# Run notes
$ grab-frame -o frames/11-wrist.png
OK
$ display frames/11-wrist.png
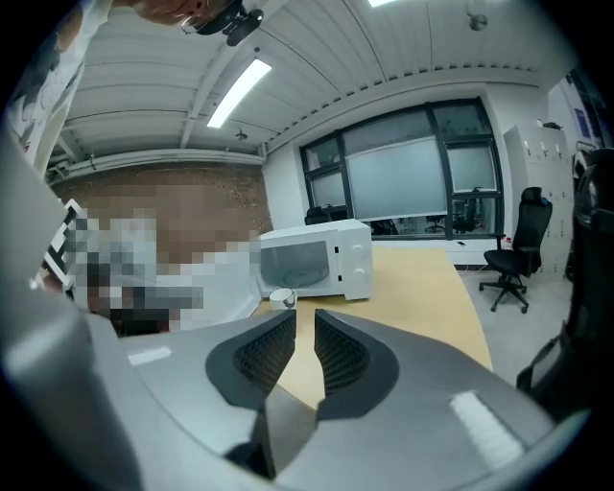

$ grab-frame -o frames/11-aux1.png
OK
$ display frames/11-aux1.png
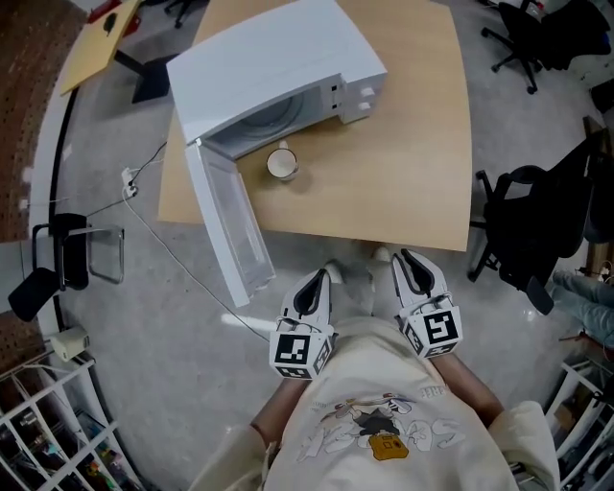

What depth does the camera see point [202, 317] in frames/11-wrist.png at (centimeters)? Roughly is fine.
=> 29 cm
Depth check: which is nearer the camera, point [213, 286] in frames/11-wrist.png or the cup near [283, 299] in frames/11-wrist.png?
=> point [213, 286] in frames/11-wrist.png
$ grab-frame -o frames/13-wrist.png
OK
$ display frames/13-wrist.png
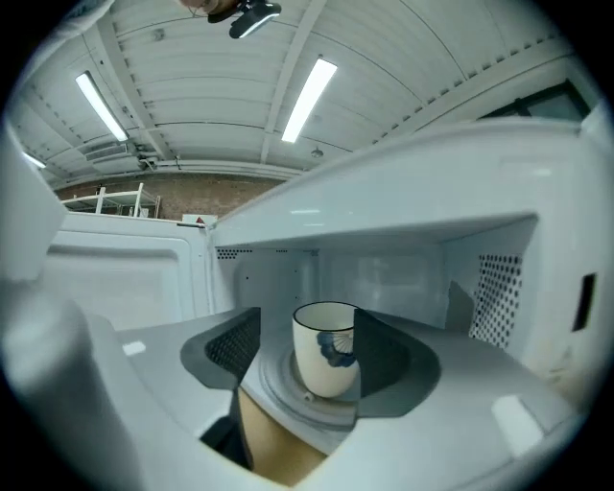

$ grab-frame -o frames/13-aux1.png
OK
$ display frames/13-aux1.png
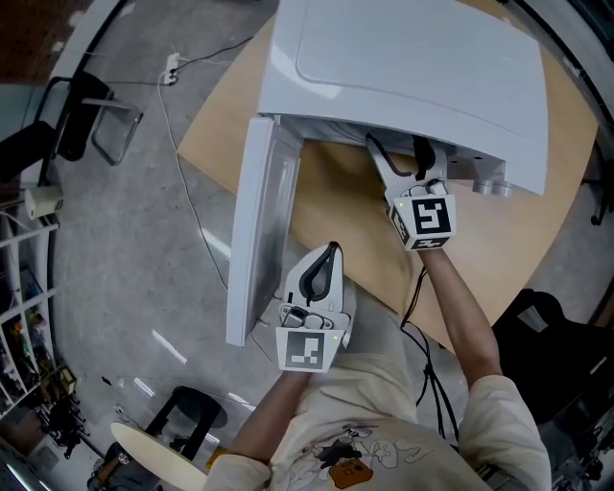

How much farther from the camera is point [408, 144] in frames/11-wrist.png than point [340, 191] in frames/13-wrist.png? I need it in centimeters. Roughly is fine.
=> 180 cm
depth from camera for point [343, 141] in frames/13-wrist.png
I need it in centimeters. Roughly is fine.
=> 231 cm
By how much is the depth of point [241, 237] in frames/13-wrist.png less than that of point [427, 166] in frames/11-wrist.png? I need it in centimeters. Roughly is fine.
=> 165 cm
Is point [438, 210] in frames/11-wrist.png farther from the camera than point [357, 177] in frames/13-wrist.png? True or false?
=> true
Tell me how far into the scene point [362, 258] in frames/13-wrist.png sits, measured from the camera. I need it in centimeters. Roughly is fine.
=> 32 cm
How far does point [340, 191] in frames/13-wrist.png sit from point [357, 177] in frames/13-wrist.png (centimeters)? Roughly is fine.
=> 1 cm
